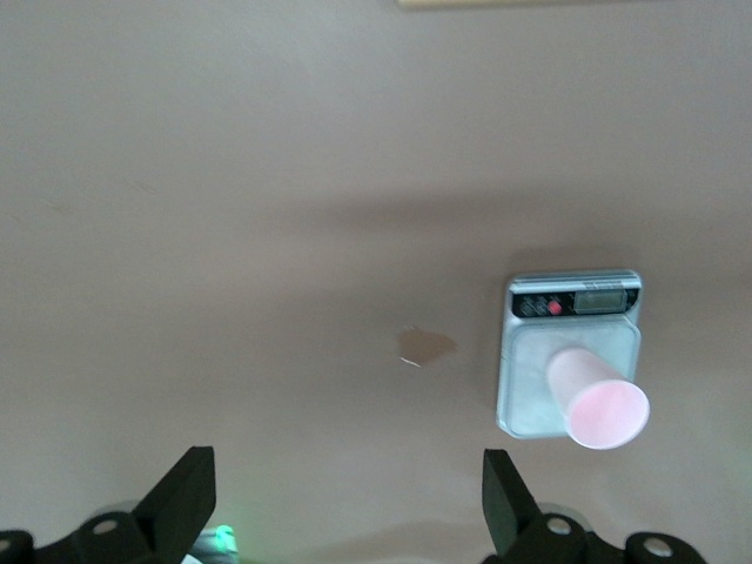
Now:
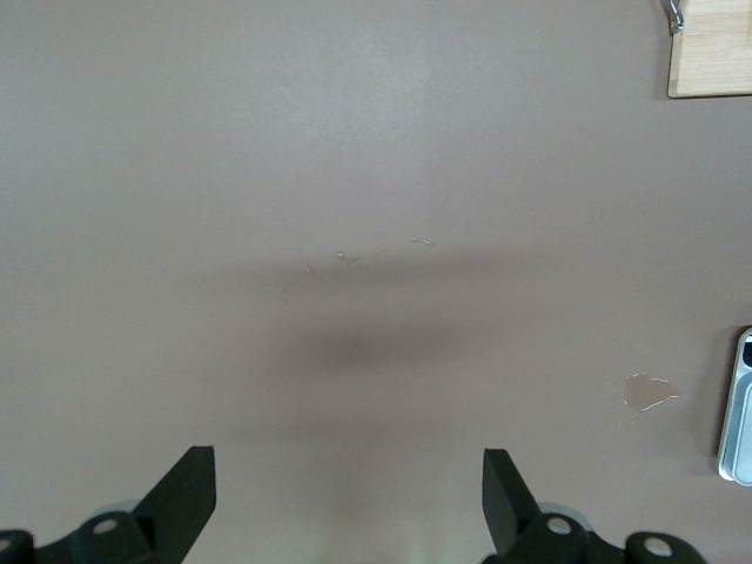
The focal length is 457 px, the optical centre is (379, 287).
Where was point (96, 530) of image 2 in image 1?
on the gripper
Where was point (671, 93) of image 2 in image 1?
[400, 2]
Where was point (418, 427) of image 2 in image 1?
[181, 383]
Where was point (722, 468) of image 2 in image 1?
[500, 420]
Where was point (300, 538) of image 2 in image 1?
[84, 494]
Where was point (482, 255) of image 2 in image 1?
[212, 198]
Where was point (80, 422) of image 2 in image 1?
out of view
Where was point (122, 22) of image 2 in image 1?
out of view
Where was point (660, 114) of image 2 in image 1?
[393, 28]
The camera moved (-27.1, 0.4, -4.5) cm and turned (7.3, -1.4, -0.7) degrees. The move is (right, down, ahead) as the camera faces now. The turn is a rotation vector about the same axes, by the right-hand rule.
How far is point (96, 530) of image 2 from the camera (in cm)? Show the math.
Same point in image 1: it moves with the camera, so can't triangulate
Depth ≈ 10.1 cm
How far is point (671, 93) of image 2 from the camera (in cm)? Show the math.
Same point in image 1: (400, 2)
Lens distortion: small
With the camera's turn undone = (400, 2) rotated by (-7.3, 1.4, 0.7) degrees = (412, 77)
Disparity in x = 412 − 671 = -259 px
Pixels from centre = 412 − 379 = 33 px
Depth = (focal length × move right − pixels from centre × move ahead) ÷ disparity = (457 × (-27.1) − 33 × (-4.5)) ÷ (-259) = (-12384.7 − (-148.5)) ÷ (-259) = -12236.2 ÷ (-259) = 47.2 cm
